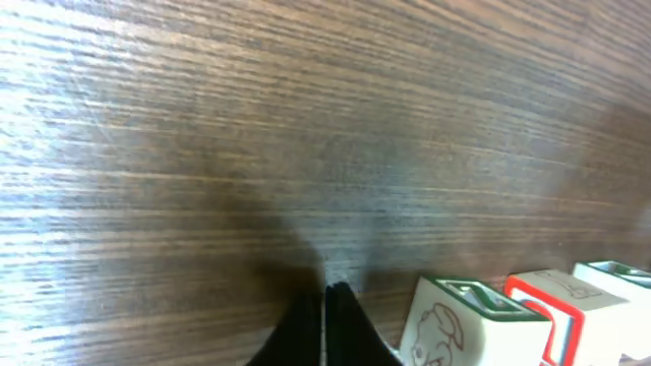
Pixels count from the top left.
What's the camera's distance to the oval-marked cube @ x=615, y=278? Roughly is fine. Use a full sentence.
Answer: Looking through the camera, the oval-marked cube @ x=615, y=278 is about 141mm away.
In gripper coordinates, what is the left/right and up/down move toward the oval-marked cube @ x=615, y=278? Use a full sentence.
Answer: The alignment correction needed for the oval-marked cube @ x=615, y=278 in the gripper's own frame is 126mm right and 27mm down.
